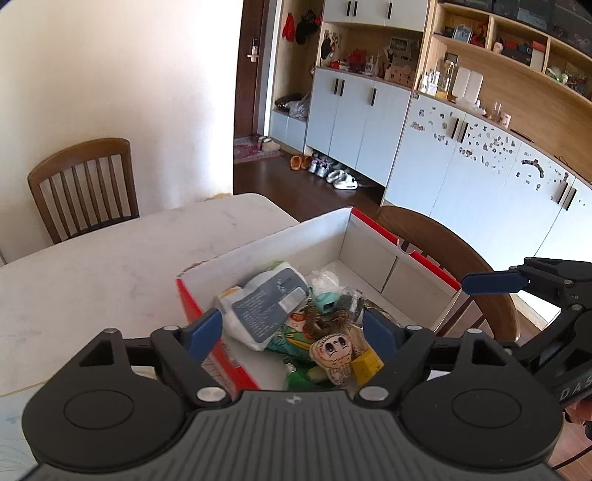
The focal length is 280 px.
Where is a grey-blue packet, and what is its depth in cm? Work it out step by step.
Pixel: (266, 307)
Edge pixels: (230, 336), (290, 265)
Span in the image = sqrt((290 - 230)^2 + (336 - 265)^2) = 93 px
True span ≈ 11.5 cm
Distance = focal length * true span / span in the image = 280 * 11.5 / 93 = 34.6 cm
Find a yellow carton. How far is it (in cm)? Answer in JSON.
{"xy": [366, 365], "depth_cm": 27.1}
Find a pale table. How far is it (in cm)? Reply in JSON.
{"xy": [111, 266], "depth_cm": 39.9}
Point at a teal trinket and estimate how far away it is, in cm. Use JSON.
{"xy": [326, 300], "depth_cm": 37.0}
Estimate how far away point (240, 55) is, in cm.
234.7
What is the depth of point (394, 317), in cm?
39.3
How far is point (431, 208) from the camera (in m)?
1.776
